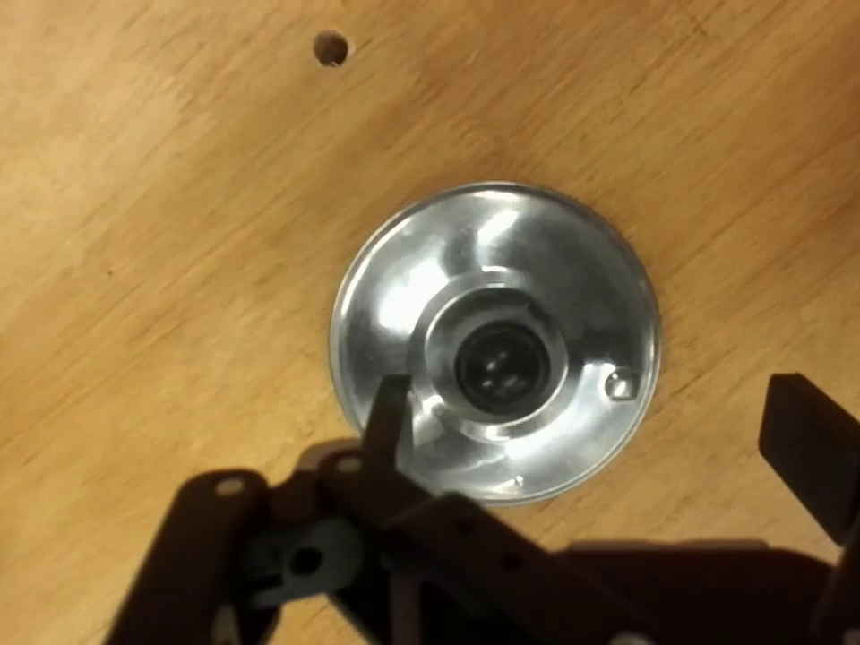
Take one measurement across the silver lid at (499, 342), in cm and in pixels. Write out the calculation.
Actual size ~ 9.4 cm
Endpoints: (377, 232), (619, 449)
Size in the image = sqrt((619 - 377)**2 + (449 - 232)**2) = 325 px
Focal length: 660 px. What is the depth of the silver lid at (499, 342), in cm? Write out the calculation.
Depth = focal length * actual size / size in the image = 660 * 9.4 / 325 = 19.1 cm
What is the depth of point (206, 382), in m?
0.200
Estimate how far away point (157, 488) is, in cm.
20.6
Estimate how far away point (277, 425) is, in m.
0.202
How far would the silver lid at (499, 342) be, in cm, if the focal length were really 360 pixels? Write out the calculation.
Depth = focal length * actual size / size in the image = 360 * 9.4 / 325 = 10.4 cm
